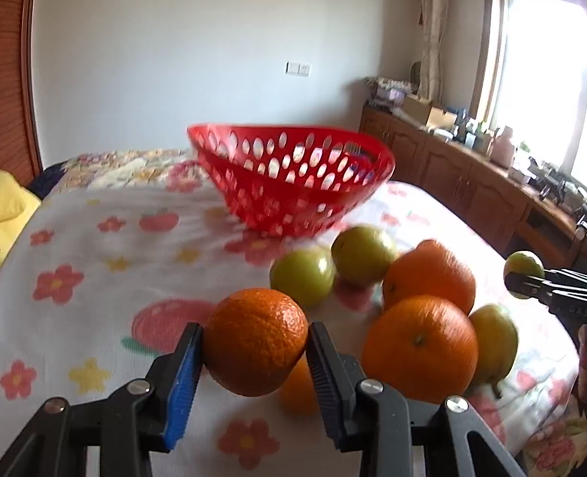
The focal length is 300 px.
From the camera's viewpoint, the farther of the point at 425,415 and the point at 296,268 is the point at 296,268.
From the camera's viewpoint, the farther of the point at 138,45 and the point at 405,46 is the point at 405,46.
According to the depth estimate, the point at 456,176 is 1.41 metres from the camera.
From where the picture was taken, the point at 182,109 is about 1.79 metres away.
